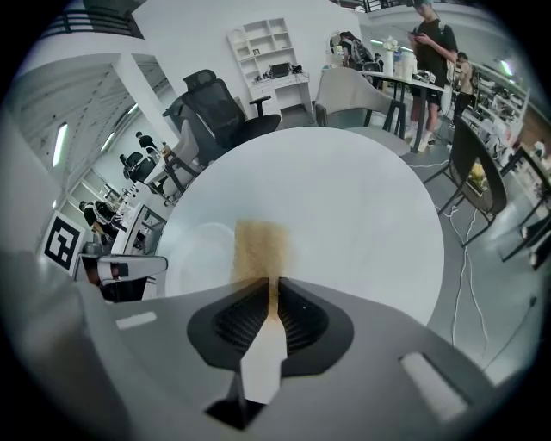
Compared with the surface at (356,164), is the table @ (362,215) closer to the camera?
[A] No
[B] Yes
[B]
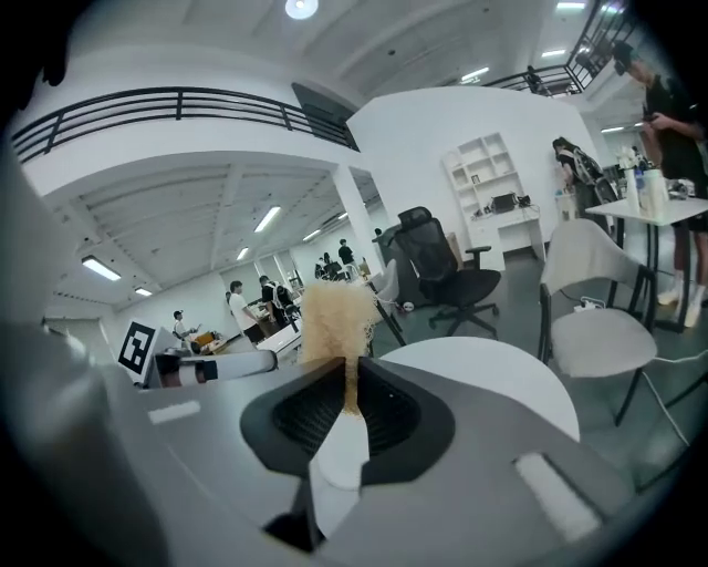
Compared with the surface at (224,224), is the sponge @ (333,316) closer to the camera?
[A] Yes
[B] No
[A]
